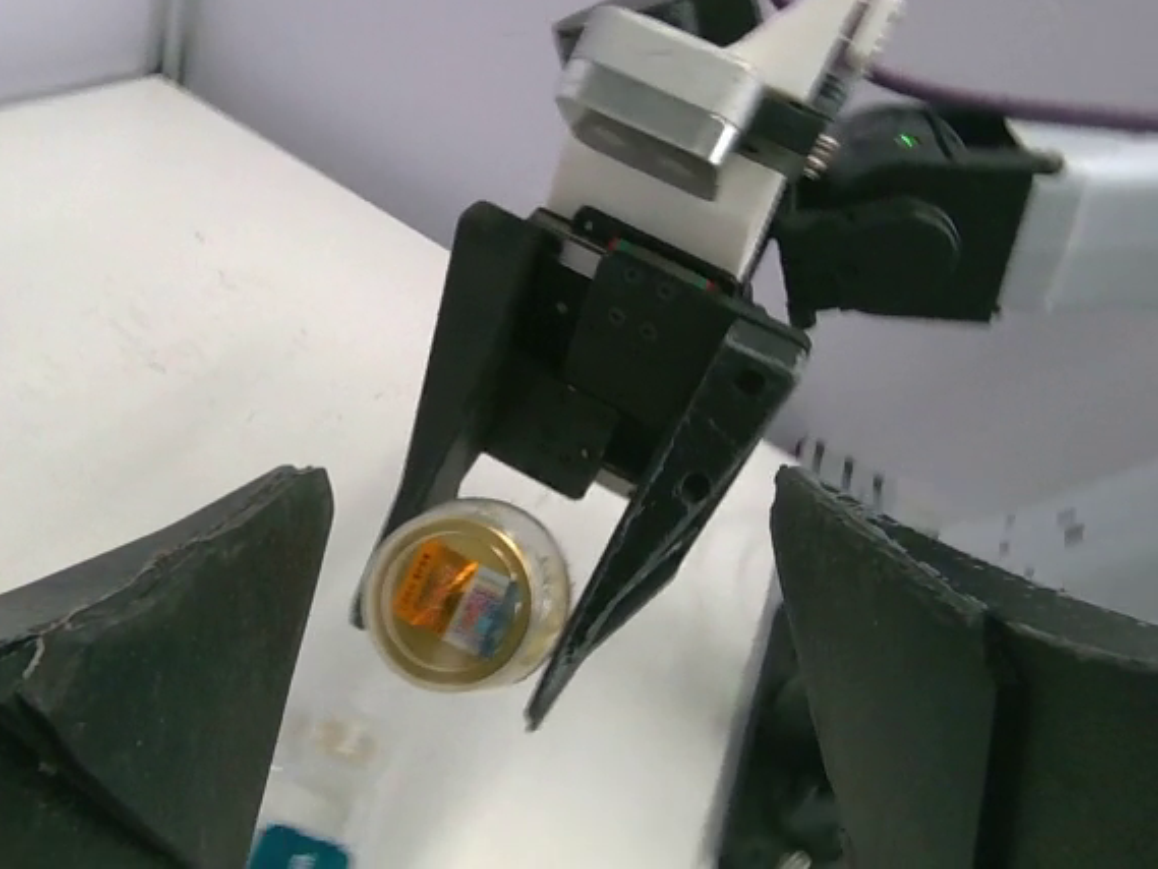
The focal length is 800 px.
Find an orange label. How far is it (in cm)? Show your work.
Location: (428, 595)
Opposite edges: (413, 626), (451, 549)
Size in the image = √((451 - 413)² + (626 - 549)²) = 86 px
Actual size ≈ 1.9 cm
Depth = focal length · actual size / size in the image = 800 · 1.9 / 86 = 17.7 cm
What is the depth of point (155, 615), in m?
0.09
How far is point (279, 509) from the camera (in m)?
0.12
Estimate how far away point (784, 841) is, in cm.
41.2
